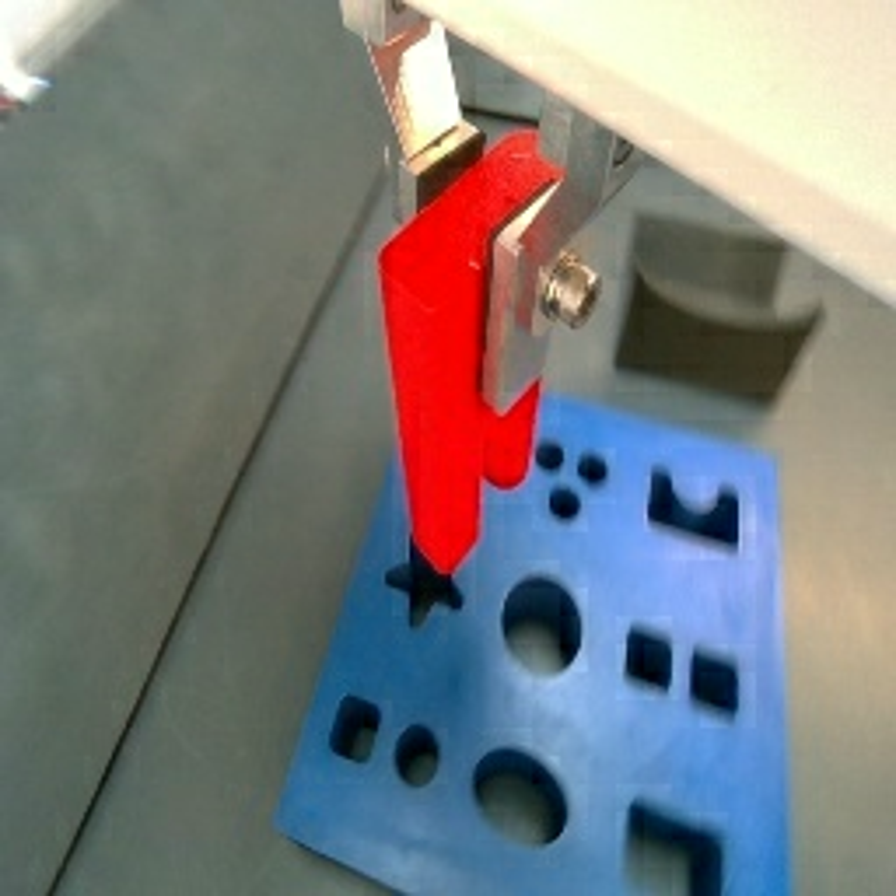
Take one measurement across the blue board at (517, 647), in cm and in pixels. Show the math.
Real size ≈ 23.5 cm
Edge pixels: (334, 647), (782, 647)
Apparent size = 782 − 334 = 448 px
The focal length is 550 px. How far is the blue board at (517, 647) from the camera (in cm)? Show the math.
Depth = focal length × real size / apparent size = 550 × 23.5 / 448 = 28.9 cm
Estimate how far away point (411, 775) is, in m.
0.30
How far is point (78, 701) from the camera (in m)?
0.31
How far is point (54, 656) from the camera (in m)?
0.30
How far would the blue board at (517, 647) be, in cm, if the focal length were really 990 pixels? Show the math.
Depth = focal length × real size / apparent size = 990 × 23.5 / 448 = 51.9 cm
